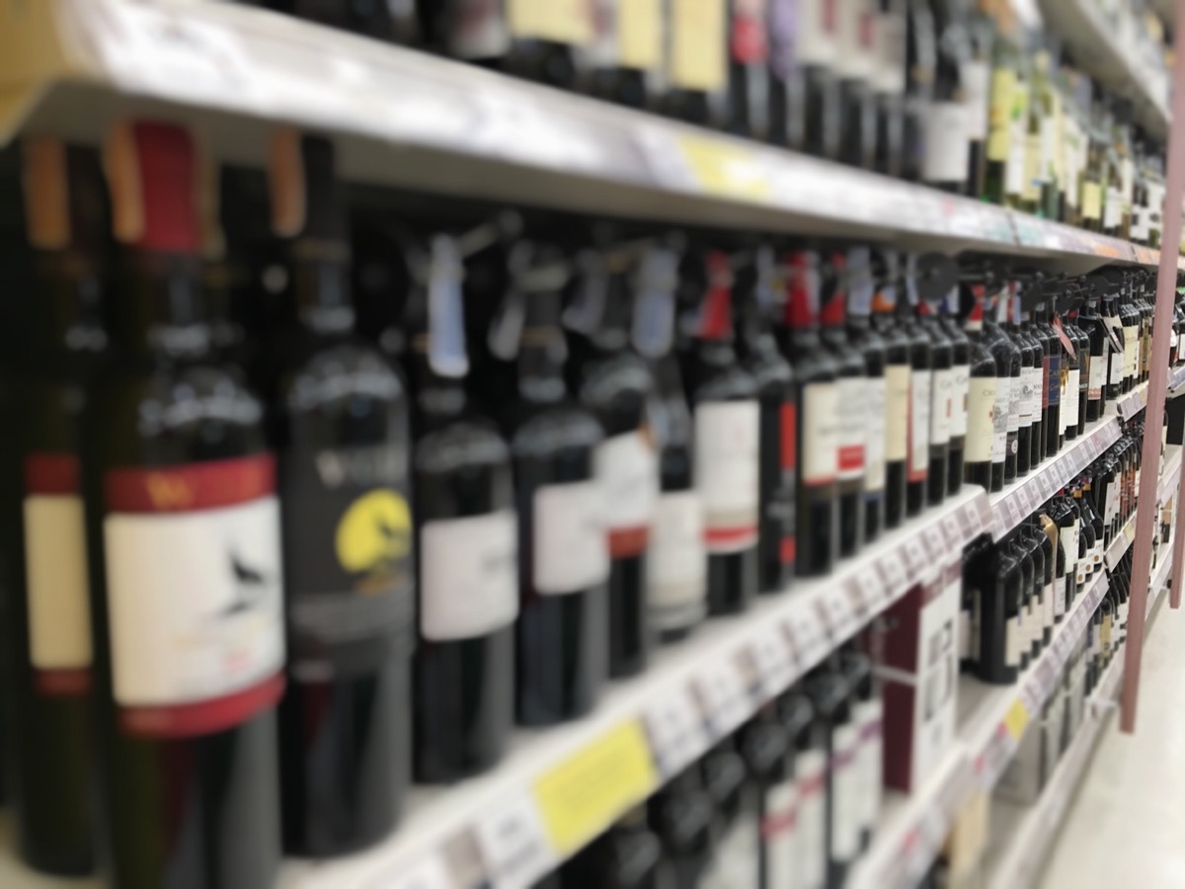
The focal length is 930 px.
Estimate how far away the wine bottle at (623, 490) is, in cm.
86.0
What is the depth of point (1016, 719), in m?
1.855
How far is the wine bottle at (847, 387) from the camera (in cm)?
122.4
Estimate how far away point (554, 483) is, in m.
0.772
